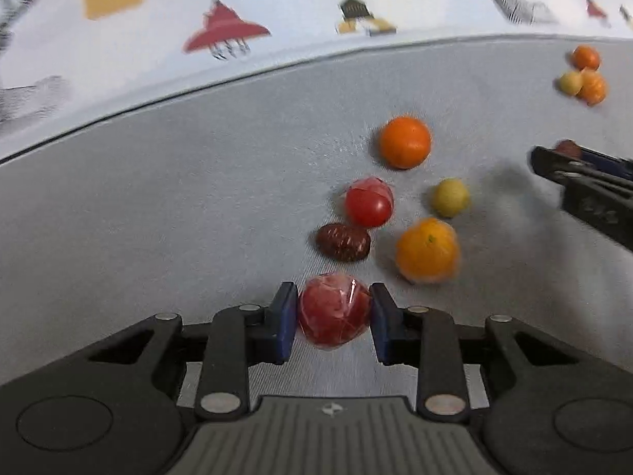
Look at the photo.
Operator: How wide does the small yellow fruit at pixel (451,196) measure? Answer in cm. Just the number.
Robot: 2.9
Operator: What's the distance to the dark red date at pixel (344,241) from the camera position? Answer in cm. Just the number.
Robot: 22.3
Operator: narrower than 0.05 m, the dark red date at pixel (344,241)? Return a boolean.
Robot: true
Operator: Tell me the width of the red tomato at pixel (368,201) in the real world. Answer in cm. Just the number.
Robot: 3.1
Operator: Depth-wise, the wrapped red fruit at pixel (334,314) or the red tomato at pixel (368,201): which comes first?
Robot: wrapped red fruit
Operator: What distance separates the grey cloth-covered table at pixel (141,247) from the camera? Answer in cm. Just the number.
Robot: 21.4
